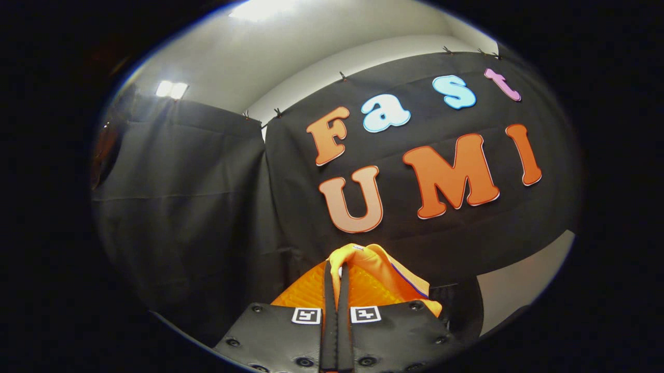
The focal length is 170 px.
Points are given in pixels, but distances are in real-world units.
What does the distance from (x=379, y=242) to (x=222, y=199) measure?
0.818 meters

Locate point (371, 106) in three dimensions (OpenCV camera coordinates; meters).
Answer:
(0.185, -0.529, 0.787)

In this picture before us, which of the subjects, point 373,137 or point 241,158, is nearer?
point 373,137

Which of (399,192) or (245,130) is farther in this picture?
(245,130)

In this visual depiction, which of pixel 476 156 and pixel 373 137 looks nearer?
pixel 476 156

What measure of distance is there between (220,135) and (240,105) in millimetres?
2376

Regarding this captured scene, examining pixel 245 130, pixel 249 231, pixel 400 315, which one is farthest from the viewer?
pixel 245 130

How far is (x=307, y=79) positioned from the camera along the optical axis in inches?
70.60

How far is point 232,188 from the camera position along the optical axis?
81.2cm

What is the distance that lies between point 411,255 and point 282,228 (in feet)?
2.387

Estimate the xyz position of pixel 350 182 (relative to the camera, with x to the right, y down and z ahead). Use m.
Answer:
(0.069, -0.059, 0.815)

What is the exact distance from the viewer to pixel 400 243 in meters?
0.672

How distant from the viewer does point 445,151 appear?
0.578 metres

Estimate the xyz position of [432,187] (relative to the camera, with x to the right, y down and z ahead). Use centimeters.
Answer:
(38.5, -2.5, 60.4)

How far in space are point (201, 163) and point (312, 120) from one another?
0.739 m

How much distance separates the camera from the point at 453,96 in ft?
1.768

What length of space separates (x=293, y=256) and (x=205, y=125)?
1064 millimetres

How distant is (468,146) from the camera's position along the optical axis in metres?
0.519

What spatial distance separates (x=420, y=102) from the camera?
0.639 meters

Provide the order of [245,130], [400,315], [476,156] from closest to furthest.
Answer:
[400,315] → [476,156] → [245,130]

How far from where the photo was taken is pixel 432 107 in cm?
60.6

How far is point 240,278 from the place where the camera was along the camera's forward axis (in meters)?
0.659

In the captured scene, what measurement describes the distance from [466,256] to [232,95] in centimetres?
354.9
